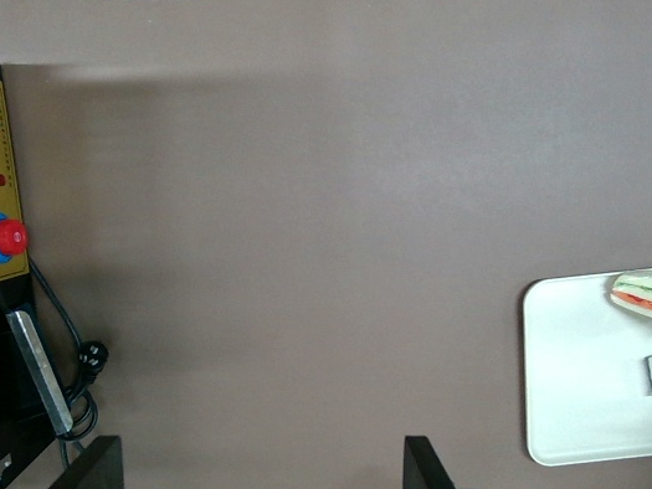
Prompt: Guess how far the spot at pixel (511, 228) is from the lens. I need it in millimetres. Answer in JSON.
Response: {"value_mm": 606}

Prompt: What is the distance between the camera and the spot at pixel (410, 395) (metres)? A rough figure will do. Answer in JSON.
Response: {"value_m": 0.62}

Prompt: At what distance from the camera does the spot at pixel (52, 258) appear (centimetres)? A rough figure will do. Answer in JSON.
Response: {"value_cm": 57}

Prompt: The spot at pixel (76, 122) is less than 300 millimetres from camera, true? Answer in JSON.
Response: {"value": false}

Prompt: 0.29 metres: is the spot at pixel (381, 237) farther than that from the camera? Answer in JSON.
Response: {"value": true}

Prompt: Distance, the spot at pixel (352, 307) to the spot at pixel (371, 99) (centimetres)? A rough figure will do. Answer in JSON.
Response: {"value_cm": 25}

